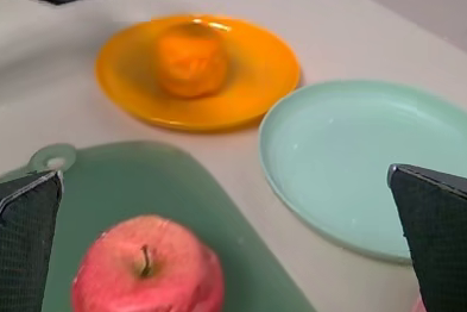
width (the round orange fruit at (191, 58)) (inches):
2.9
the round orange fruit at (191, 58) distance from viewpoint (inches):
16.2
